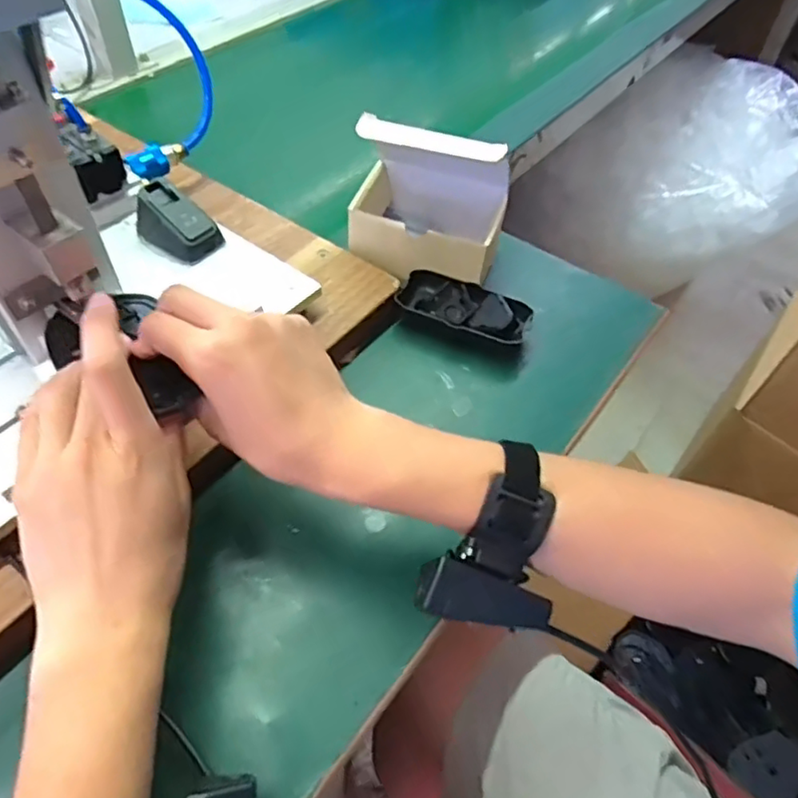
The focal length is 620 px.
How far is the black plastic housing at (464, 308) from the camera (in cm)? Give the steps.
Edges: (402, 287), (527, 328)
Real size: about 10.9 cm
Size in the image = sqrt((527 - 402)^2 + (328 - 287)^2) = 132 px
Depth = focal length * real size / size in the image = 620 * 10.9 / 132 = 51.2 cm
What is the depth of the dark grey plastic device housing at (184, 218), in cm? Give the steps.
Edges: (138, 191), (217, 250)
Real size: about 7.8 cm
Size in the image = sqrt((217 - 138)^2 + (250 - 191)^2) = 99 px
Depth = focal length * real size / size in the image = 620 * 7.8 / 99 = 48.8 cm
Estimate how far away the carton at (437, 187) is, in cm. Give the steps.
Edges: (402, 125), (402, 281)
Real size: about 13.3 cm
Size in the image = 281 - 125 = 156 px
Depth = focal length * real size / size in the image = 620 * 13.3 / 156 = 52.9 cm
